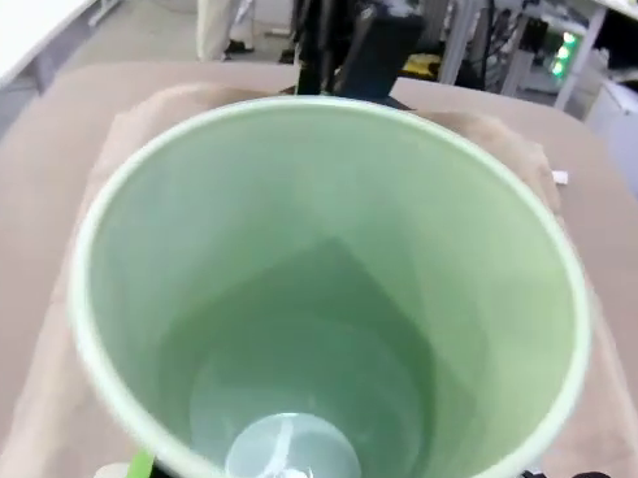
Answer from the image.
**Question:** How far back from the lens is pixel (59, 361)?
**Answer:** 21.1 centimetres

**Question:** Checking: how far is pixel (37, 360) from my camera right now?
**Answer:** 21.9 centimetres

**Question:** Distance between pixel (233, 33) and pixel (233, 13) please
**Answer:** 44.5 centimetres

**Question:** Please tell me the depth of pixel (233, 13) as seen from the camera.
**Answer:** 195.8 centimetres

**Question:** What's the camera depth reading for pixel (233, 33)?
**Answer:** 238.4 centimetres

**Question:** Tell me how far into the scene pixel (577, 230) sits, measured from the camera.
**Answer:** 34.7 centimetres

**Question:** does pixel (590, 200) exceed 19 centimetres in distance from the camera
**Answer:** yes

